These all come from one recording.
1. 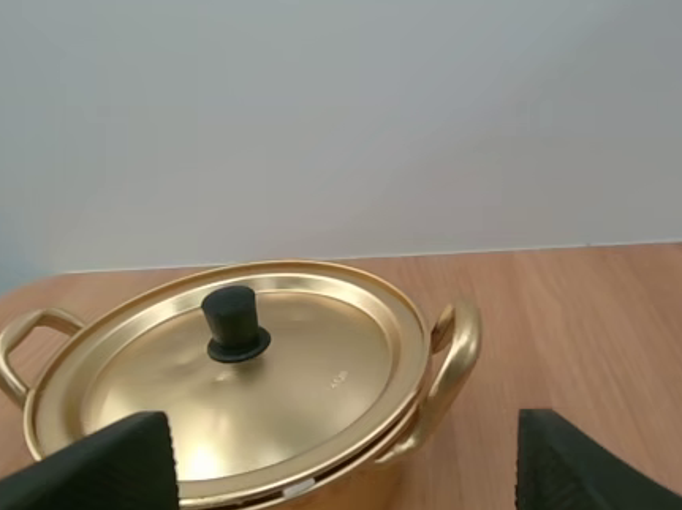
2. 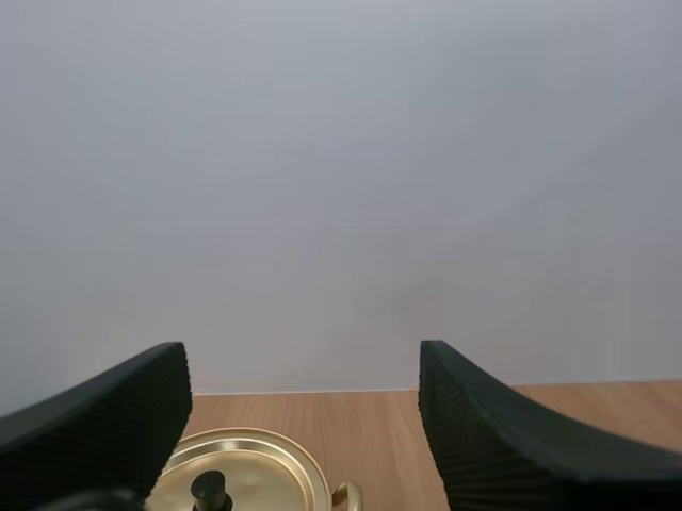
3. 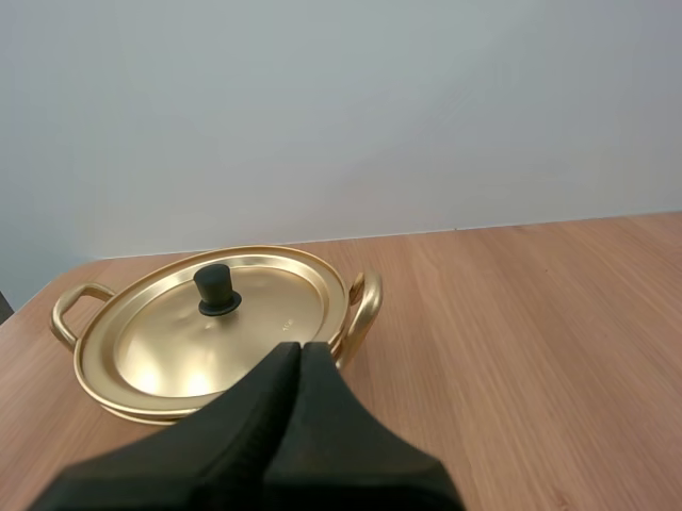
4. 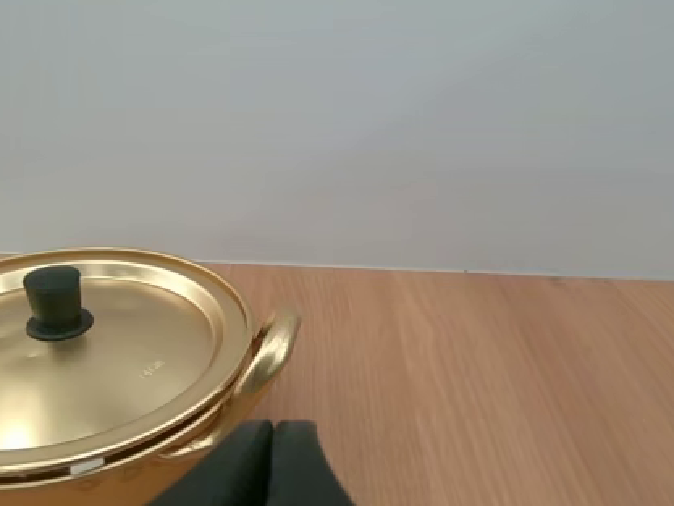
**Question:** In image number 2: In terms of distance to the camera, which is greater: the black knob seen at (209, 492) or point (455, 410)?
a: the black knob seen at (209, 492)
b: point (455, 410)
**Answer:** a

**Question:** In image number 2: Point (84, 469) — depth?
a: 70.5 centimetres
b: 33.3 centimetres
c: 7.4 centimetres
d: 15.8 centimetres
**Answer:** c

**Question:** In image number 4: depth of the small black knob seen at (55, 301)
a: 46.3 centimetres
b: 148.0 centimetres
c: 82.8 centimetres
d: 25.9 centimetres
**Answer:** d

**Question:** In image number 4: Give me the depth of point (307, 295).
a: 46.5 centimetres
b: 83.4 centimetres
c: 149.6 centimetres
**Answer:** a

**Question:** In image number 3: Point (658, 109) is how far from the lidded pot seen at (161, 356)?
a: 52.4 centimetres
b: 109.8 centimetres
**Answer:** a

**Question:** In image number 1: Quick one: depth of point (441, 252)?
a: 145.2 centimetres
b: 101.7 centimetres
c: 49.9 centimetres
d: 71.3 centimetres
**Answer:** c

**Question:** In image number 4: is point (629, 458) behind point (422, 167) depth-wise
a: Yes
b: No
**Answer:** b

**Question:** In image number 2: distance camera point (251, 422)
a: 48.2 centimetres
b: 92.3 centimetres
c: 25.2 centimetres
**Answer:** a

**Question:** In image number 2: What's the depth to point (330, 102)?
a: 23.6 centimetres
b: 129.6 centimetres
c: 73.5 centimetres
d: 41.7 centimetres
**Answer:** d

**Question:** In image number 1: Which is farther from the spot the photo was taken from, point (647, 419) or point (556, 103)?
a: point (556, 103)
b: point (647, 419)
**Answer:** a

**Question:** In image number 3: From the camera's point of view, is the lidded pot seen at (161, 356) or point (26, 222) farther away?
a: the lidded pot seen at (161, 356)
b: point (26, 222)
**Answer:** b

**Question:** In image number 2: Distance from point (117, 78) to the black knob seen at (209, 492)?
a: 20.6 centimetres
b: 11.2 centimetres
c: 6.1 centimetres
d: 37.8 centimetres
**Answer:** d

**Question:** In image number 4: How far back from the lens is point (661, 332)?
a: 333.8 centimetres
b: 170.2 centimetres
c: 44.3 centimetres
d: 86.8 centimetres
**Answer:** c

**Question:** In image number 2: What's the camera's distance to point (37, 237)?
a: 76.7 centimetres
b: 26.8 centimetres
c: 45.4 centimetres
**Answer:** c

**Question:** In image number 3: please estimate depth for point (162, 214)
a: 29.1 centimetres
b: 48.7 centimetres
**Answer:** b

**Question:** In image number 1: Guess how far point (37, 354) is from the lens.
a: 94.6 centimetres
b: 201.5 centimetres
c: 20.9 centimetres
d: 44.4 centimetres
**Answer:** d

